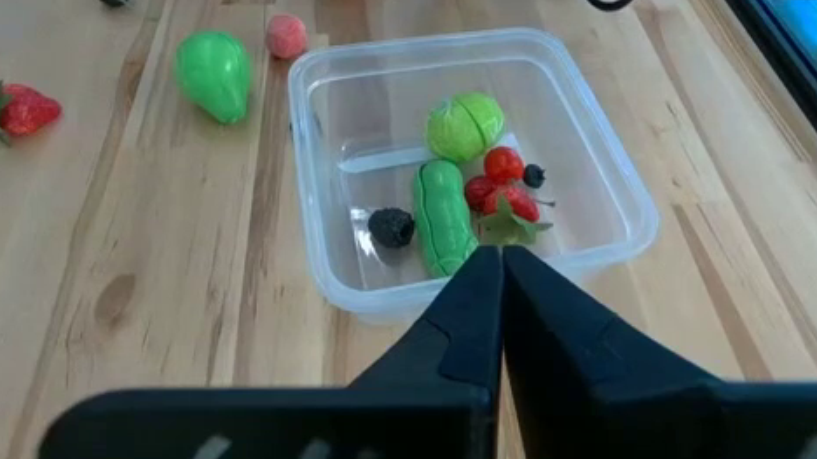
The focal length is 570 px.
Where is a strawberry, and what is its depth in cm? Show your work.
Pixel: (16, 107)
Edge pixels: (0, 83), (32, 131)
Span in the image = sqrt((32 - 0)^2 + (131 - 83)^2) = 58 px
Actual span ≈ 3.4 cm
Depth = focal length * actual span / span in the image = 570 * 3.4 / 58 = 33.4 cm
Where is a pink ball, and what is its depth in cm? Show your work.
Pixel: (288, 28)
Edge pixels: (287, 14), (287, 58)
Span in the image = 58 - 14 = 44 px
Actual span ≈ 3.2 cm
Depth = focal length * actual span / span in the image = 570 * 3.2 / 44 = 41.5 cm
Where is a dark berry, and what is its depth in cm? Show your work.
Pixel: (390, 222)
Edge pixels: (369, 227), (414, 227)
Span in the image = 414 - 369 = 45 px
Actual span ≈ 2.6 cm
Depth = focal length * actual span / span in the image = 570 * 2.6 / 45 = 32.9 cm
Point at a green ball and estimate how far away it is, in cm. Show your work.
Pixel: (466, 119)
Edge pixels: (428, 145), (500, 109)
Span in the image = sqrt((500 - 428)^2 + (145 - 109)^2) = 80 px
Actual span ≈ 5.1 cm
Depth = focal length * actual span / span in the image = 570 * 5.1 / 80 = 36.3 cm
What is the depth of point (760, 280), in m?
0.347
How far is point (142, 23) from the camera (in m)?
0.440
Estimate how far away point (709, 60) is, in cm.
47.4
